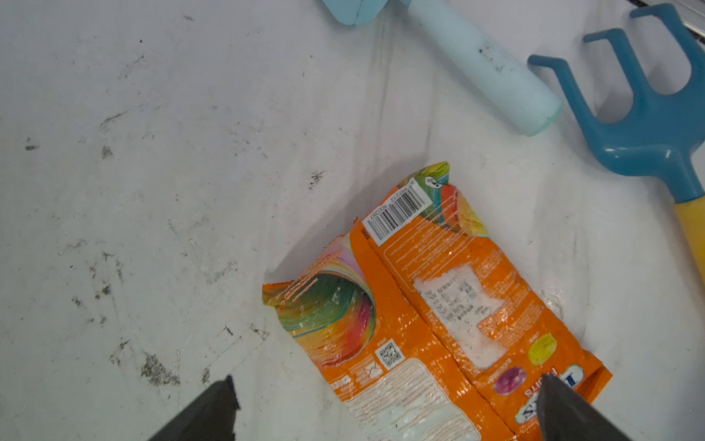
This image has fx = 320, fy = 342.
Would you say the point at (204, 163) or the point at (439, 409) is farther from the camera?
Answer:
The point at (204, 163) is further away.
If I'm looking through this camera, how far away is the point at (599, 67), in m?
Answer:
It's about 0.180 m away.
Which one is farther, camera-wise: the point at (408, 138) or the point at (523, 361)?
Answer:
That's the point at (408, 138).
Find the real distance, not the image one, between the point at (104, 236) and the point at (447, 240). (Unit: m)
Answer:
~0.227 m
